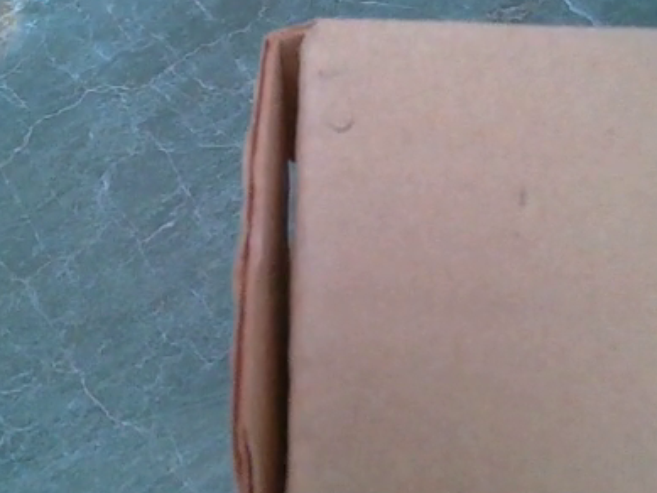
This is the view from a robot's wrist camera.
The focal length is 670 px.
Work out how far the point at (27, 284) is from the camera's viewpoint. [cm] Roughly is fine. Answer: 15 centimetres
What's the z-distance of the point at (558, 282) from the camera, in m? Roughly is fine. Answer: 0.05 metres
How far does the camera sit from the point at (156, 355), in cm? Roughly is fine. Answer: 14 centimetres
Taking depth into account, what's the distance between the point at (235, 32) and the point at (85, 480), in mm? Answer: 122 millimetres
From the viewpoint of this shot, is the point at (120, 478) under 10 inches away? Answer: yes
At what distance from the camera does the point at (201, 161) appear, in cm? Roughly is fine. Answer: 17 centimetres
